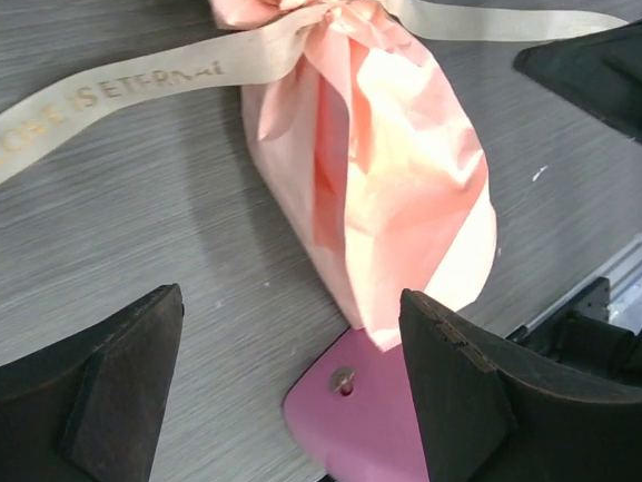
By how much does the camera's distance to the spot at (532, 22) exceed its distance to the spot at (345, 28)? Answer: Approx. 0.193 m
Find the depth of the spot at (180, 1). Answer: Approx. 0.243 m
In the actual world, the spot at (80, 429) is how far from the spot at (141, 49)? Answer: Approx. 0.209 m
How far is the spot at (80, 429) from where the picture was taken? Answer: Approx. 0.079 m
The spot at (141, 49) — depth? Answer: Approx. 0.236 m
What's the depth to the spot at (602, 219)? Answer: Approx. 0.577 m
